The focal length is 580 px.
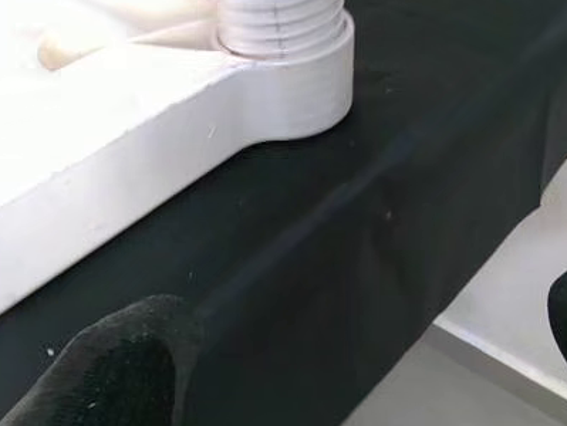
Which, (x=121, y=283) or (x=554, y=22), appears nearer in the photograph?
(x=121, y=283)

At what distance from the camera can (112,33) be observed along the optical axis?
10.91 inches

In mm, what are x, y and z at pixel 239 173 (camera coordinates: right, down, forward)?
(-17, -15, 229)

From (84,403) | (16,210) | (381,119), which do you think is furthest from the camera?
(381,119)

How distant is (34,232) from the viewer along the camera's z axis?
0.626ft

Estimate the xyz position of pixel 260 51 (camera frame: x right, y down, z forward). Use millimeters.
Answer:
(-9, -62, 227)

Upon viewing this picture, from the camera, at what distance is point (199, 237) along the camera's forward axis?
0.208 m

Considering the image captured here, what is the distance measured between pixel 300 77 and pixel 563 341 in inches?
6.11

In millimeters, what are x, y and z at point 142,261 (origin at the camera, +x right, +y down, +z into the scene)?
(-48, 17, 203)

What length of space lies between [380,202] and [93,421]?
0.167m

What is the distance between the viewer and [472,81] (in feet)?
0.868

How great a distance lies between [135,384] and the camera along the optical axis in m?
0.076

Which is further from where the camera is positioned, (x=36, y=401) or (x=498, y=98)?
(x=498, y=98)

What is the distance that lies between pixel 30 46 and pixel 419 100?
0.587 ft

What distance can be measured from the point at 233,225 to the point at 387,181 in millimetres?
62

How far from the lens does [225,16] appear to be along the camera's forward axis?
22.4 centimetres

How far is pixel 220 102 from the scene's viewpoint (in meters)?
0.220

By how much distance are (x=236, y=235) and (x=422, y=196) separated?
0.267 feet

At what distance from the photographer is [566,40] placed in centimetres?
30.3

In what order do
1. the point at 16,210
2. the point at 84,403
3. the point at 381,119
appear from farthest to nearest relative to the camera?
the point at 381,119 → the point at 16,210 → the point at 84,403

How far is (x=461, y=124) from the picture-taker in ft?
0.815

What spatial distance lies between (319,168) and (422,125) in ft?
0.167

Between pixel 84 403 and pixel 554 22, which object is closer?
pixel 84 403
